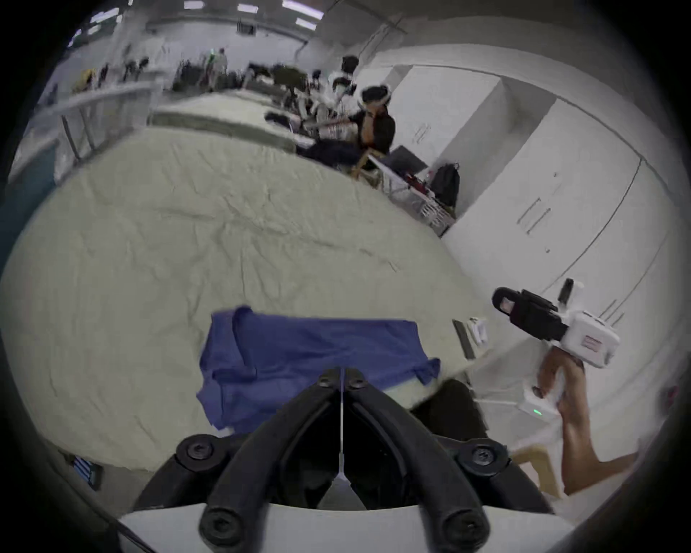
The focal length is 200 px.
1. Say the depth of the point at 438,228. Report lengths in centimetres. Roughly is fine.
Roughly 192 centimetres.
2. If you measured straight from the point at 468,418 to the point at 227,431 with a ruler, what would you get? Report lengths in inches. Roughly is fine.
~19 inches
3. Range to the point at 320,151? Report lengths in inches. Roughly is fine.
It's 64 inches away.
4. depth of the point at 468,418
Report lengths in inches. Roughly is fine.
13 inches, roughly.
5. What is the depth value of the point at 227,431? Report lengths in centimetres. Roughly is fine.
Around 18 centimetres.
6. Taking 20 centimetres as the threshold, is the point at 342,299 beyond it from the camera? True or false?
True
